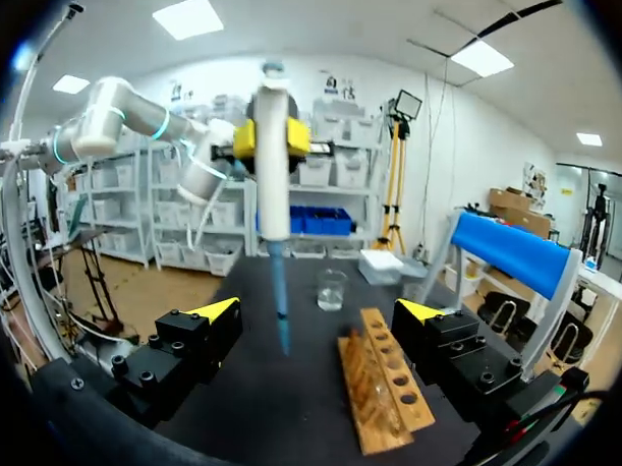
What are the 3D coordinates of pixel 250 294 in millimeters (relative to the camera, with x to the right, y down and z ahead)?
(-159, 163, 538)

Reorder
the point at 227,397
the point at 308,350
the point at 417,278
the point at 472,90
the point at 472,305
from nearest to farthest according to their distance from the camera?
the point at 227,397
the point at 308,350
the point at 417,278
the point at 472,305
the point at 472,90

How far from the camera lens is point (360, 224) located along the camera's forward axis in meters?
2.42

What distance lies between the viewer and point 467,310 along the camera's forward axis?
1.457 feet

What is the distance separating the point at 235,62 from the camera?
1.90m

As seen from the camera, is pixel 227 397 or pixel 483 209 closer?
pixel 227 397

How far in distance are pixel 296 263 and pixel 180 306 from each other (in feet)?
4.54

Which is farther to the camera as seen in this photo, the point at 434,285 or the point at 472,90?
the point at 472,90

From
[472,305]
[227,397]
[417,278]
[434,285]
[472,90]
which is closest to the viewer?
[227,397]

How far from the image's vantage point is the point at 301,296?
0.55 meters

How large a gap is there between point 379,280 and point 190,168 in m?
0.57

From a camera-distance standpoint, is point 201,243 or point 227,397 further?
point 201,243

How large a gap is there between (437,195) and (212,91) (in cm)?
314.8

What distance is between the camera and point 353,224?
6.572 ft

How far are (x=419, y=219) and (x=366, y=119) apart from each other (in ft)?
4.81

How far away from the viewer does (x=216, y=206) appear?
1.87 m

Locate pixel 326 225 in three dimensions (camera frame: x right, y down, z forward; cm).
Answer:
(13.2, -6.7, 186.6)

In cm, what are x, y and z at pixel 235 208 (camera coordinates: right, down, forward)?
(-70.0, -22.8, 190.3)

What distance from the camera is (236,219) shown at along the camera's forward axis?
6.469 ft

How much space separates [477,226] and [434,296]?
0.31 m

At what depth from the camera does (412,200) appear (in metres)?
2.42

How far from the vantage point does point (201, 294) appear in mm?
1719

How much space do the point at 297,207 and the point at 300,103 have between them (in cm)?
119.6
